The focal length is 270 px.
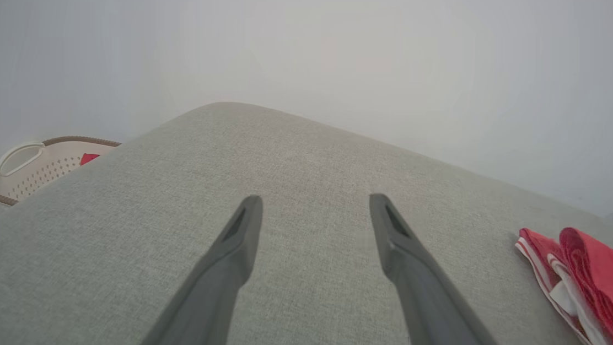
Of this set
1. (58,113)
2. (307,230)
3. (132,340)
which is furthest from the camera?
(58,113)

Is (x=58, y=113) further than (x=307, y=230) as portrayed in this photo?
Yes

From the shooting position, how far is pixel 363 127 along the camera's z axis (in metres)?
0.669

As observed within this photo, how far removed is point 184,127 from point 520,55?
2.107 feet

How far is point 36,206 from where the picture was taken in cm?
23.7

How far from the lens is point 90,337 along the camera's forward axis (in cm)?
17.0

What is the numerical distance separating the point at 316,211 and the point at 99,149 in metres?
0.741

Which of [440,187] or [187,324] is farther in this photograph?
[440,187]

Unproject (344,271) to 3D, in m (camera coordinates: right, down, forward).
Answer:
(0.033, 0.085, 0.236)

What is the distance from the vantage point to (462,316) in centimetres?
6.2

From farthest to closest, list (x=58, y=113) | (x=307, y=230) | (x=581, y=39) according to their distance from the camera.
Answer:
1. (x=58, y=113)
2. (x=581, y=39)
3. (x=307, y=230)

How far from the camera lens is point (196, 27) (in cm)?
64.3

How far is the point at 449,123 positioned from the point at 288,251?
1.773 feet

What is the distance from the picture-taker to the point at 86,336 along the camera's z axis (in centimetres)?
17.0

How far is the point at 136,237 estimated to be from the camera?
0.229 meters

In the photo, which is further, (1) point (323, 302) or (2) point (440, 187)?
(2) point (440, 187)

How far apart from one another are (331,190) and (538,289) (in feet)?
0.736

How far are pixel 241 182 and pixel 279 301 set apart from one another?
0.140 metres

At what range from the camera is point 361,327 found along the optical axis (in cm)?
20.4

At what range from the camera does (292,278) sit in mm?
225

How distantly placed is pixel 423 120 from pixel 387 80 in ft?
0.424

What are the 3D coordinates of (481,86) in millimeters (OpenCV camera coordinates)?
(379, -187, 555)

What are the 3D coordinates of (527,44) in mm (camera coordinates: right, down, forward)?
(439, -254, 492)
